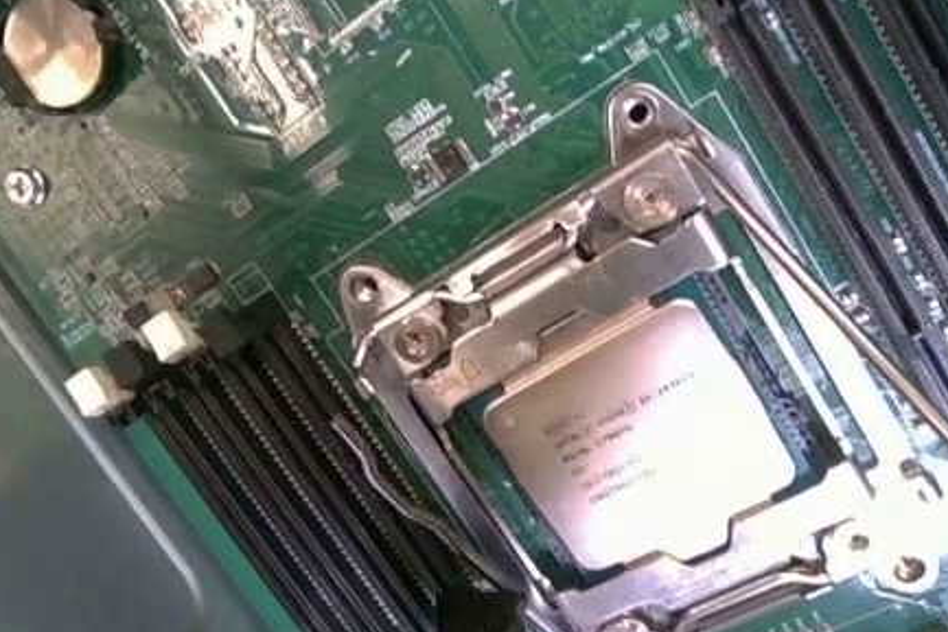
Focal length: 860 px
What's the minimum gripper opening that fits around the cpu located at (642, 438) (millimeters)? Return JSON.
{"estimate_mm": 43}
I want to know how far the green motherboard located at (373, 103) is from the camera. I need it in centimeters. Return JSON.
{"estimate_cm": 14.9}
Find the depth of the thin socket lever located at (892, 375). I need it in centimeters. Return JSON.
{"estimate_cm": 14.2}
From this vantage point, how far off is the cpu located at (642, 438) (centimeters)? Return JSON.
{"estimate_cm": 14.8}
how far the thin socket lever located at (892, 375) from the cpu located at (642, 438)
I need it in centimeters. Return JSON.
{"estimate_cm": 4.2}
